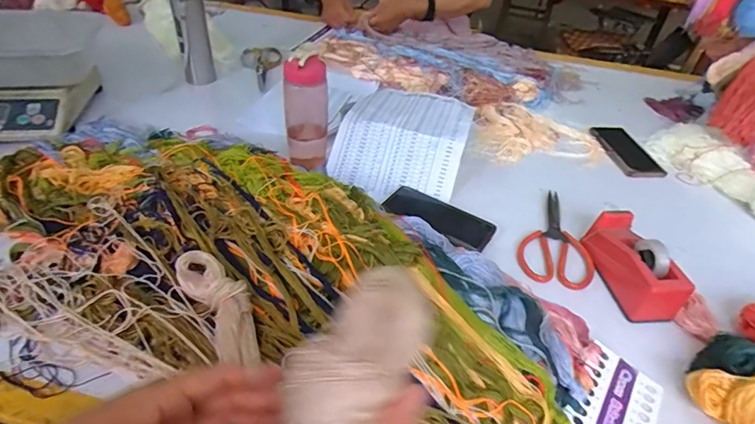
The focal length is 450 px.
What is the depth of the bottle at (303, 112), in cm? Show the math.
Edges: (310, 56), (313, 170)
Physical size across the line of sight ≈ 18.1 cm
Apparent size = sqrt((313 - 310)^2 + (170 - 56)^2) = 114 px
Distance = focal length * physical size / apparent size = 450 * 18.1 / 114 = 71.4 cm
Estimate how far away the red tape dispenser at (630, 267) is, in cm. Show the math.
Edges: (592, 224), (674, 317)
Physical size across the line of sight ≈ 16.4 cm
Apparent size = sqrt((674 - 592)^2 + (317 - 224)^2) = 124 px
Distance = focal length * physical size / apparent size = 450 * 16.4 / 124 = 59.5 cm
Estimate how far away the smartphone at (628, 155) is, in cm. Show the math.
Edges: (589, 129), (666, 175)
Physical size across the line of sight ≈ 17.3 cm
Apparent size = sqrt((666 - 589)^2 + (175 - 129)^2) = 90 px
Distance = focal length * physical size / apparent size = 450 * 17.3 / 90 = 86.5 cm
